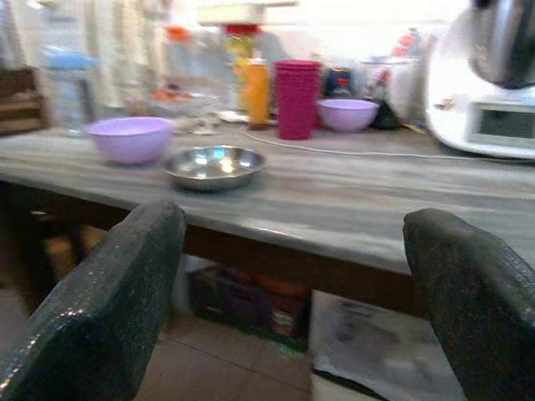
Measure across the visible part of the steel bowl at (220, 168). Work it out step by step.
True size ≈ 13.0 cm
Endpoints: (165, 168), (263, 168)
Size in the image = 263 − 165 = 98 px
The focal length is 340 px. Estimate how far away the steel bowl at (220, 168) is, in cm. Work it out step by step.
Distance from the camera = focal length × true size ÷ size in the image = 340 × 13.0 ÷ 98 = 45.1 cm
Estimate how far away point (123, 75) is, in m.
1.029
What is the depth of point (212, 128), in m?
0.724
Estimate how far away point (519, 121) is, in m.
0.545
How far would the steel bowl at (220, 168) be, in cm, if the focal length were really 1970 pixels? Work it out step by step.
Distance from the camera = focal length × true size ÷ size in the image = 1970 × 13.0 ÷ 98 = 261.3 cm
